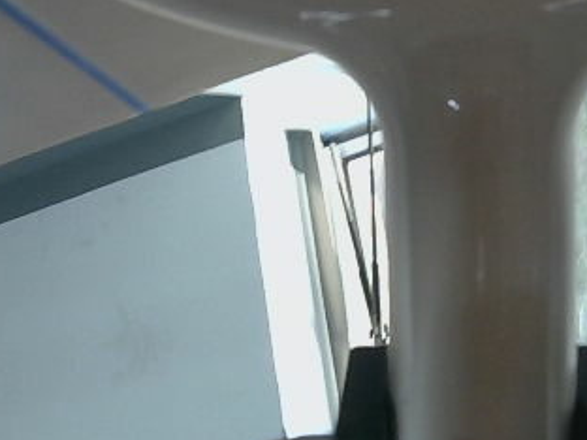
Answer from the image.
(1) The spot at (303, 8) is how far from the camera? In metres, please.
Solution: I'd estimate 0.161 metres.
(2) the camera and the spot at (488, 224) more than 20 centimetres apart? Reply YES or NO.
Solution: NO
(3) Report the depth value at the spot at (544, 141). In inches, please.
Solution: It's about 5.3 inches away.
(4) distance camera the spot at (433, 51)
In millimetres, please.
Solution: Estimated at 144 millimetres.
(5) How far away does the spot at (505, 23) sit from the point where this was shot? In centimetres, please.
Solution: Close to 14.3 centimetres.
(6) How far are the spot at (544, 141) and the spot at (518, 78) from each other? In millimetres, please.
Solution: I get 12 millimetres.
